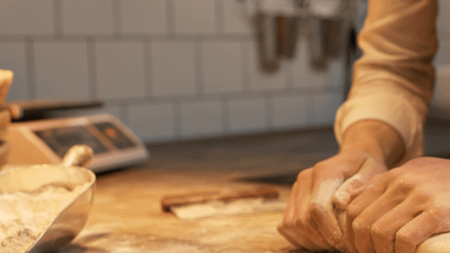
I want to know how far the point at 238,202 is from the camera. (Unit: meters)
1.075

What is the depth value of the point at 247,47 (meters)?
1.937

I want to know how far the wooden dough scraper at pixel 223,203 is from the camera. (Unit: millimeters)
1058

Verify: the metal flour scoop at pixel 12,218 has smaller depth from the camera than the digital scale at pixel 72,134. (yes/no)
Yes.

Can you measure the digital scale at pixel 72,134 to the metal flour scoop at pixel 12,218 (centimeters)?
59.9

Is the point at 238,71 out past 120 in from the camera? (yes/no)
No.

